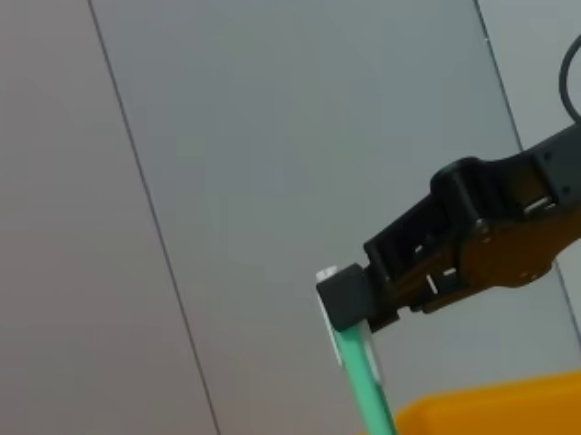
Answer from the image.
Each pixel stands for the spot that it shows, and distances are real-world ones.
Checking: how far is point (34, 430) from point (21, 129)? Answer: 14.2 centimeters
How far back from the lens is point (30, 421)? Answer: 51.5 centimeters
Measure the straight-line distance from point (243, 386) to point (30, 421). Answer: 13.4 centimeters
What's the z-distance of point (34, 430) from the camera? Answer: 51.6 centimeters
